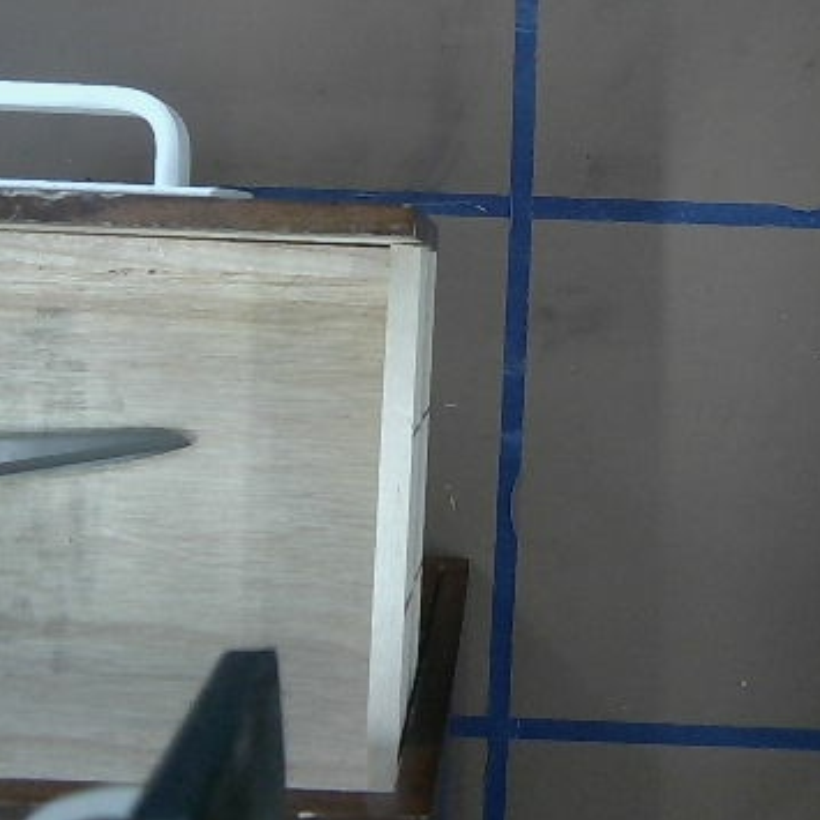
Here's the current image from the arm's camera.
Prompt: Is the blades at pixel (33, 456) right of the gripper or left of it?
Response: Measured against the claw, the blades at pixel (33, 456) lies left.

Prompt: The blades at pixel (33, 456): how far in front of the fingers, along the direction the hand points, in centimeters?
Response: Looking down the gripper's axis, the fingertips are behind the blades at pixel (33, 456) by 18.6 cm.

